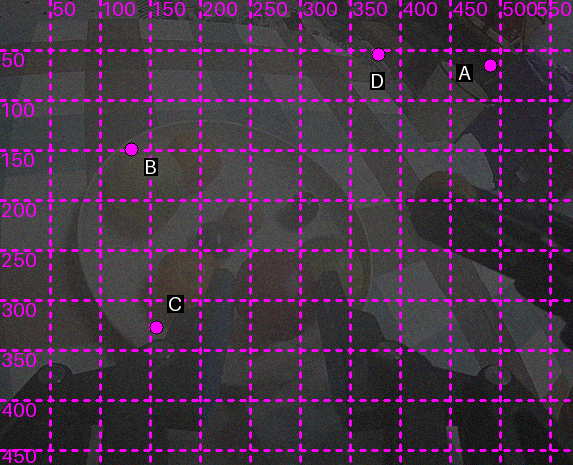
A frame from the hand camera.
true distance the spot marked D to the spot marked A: 603 mm.
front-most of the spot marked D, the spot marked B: The spot marked B.
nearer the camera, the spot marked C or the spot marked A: The spot marked C.
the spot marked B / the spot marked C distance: 130 mm.
